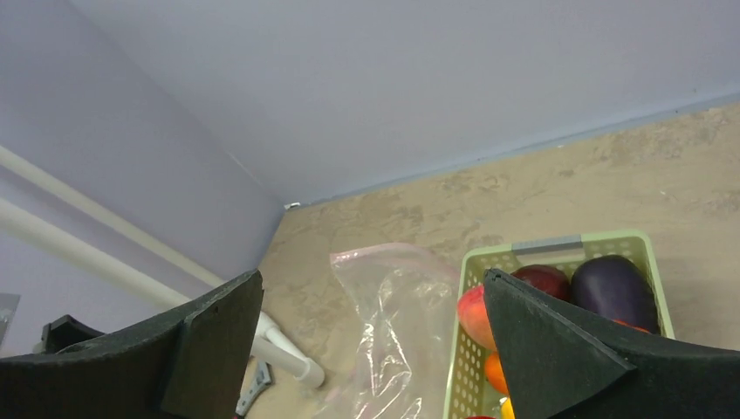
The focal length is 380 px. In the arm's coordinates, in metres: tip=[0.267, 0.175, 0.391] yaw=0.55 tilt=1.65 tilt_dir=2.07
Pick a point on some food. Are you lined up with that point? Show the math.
Food: pixel (543, 277)
Going straight down, the gripper lands: below the picture
Error right in the picture ≈ 0.047 m
Error up in the picture ≈ 0.192 m
Picture right, in the arm's axes = (cos(yaw), sin(yaw)) = (cos(0.55), sin(0.55)) = (0.853, 0.523)
Picture up, in the arm's axes = (-sin(yaw), cos(yaw)) = (-0.523, 0.853)
Move = error right × picture right + error up × picture up = 0.047 × (0.853, 0.523) + 0.192 × (-0.523, 0.853) = (-0.060, 0.188) m
Target = tip + move = (0.267, 0.175) + (-0.060, 0.188) = (0.207, 0.363) m
Distance to move = √((-0.060)² + 0.188²) = 0.197 m
Lined up (within 0.02 m)? 0.197 ≥ 0.02, so no
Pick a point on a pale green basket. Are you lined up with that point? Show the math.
Pale green basket: pixel (564, 252)
Going straight down, the gripper lands: below the picture
Error right in the picture ≈ 0.080 m
Error up in the picture ≈ 0.223 m
Picture right, in the arm's axes = (cos(yaw), sin(yaw)) = (cos(0.55), sin(0.55)) = (0.853, 0.523)
Picture up, in the arm's axes = (-sin(yaw), cos(yaw)) = (-0.523, 0.853)
Move = error right × picture right + error up × picture up = 0.080 × (0.853, 0.523) + 0.223 × (-0.523, 0.853) = (-0.048, 0.232) m
Target = tip + move = (0.267, 0.175) + (-0.048, 0.232) = (0.219, 0.407) m
Distance to move = √((-0.048)² + 0.232²) = 0.237 m
Lined up (within 0.02 m)? 0.237 ≥ 0.02, so no
